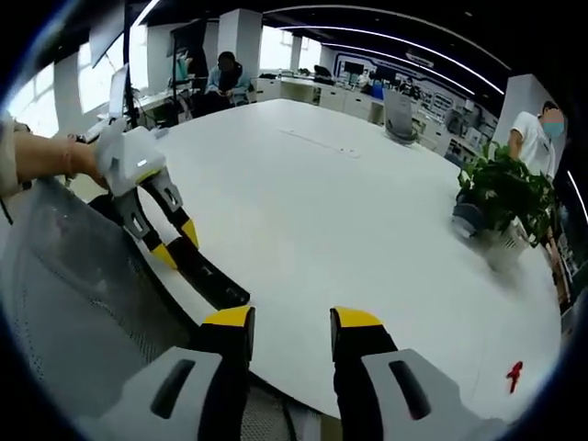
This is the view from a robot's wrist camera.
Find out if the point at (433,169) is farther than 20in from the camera yes
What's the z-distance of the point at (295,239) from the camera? about 0.315m
